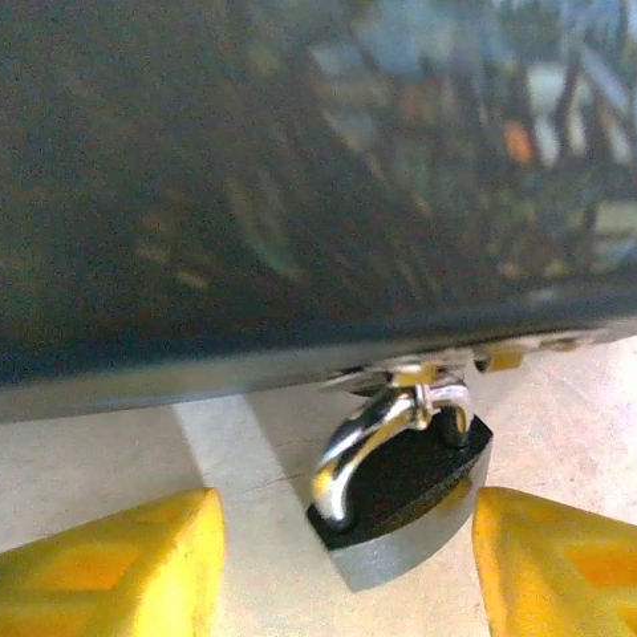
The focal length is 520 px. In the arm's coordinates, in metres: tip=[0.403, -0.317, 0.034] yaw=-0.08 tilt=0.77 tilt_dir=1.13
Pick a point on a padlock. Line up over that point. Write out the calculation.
Padlock: at (398, 498)
Where the gripper would land: (348, 517)
Gap right in the image ≈ 0.002 m
Gap up in the image ≈ 0.005 m
Image right, in the arm's axes = (cos(yaw), sin(yaw)) = (cos(-0.08), sin(-0.08)) = (0.997, -0.080)
Image up, in the arm's axes = (-sin(yaw), cos(yaw)) = (0.080, 0.997)
Move = gap right × image right + gap up × image up = 0.002 × (0.997, -0.080) + 0.005 × (0.080, 0.997) = (0.002, 0.005) m
New position = tip + move = (0.403, -0.317) + (0.002, 0.005) = (0.405, -0.312) m
Length of the move = √(0.002² + 0.005²) = 0.005 m
Lined up to begin with (within 0.02 m)? 0.005 < 0.02, so yes
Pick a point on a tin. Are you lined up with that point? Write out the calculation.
Tin: at (325, 159)
Where the gripper would land: (348, 517)
Gap right in the image ≈ -0.023 m
Gap up in the image ≈ 0.029 m
Image right, in the arm's axes = (cos(yaw), sin(yaw)) = (cos(-0.08), sin(-0.08)) = (0.997, -0.080)
Image up, in the arm's axes = (-sin(yaw), cos(yaw)) = (0.080, 0.997)
Move = gap right × image right + gap up × image up = -0.023 × (0.997, -0.080) + 0.029 × (0.080, 0.997) = (-0.021, 0.031) m
New position = tip + move = (0.403, -0.317) + (-0.021, 0.031) = (0.382, -0.286) m
Length of the move = √((-0.021)² + 0.031²) = 0.037 m
Lined up (within 0.02 m)? 0.037 ≥ 0.02, so no
